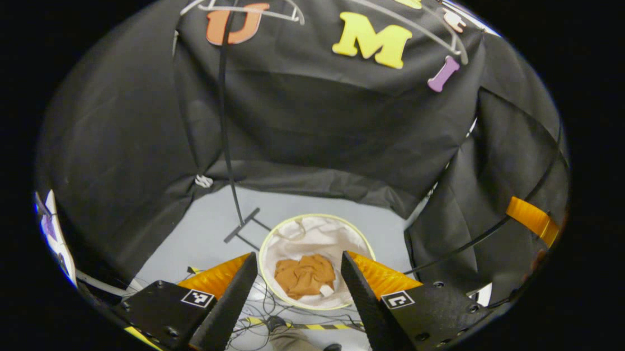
From where the picture was taken, the point at (280, 190) is about one hundred twenty-four centimetres away.
The depth at the point at (385, 120) is eighty-three centimetres.
The photo places the grey floor at (208, 221) at a depth of one hundred three centimetres.
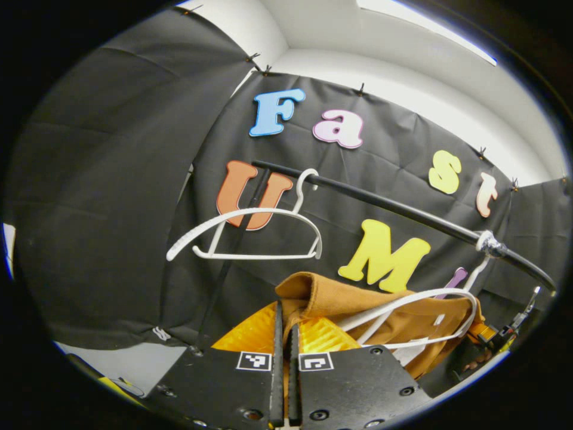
From where the picture was taken, the point at (331, 337) is about eight centimetres away.
The depth at the brown garment at (325, 298) is eleven centimetres.
The photo places the point at (332, 85) at a depth of seventy-four centimetres.
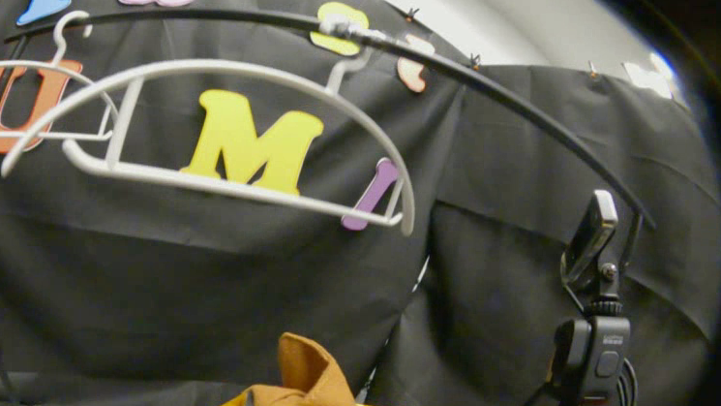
From where the picture was taken, the point at (374, 46) is about twenty-one centimetres away.
The depth at the point at (146, 200) is fifty-nine centimetres.
The photo places the point at (434, 346) at a depth of one hundred twelve centimetres.
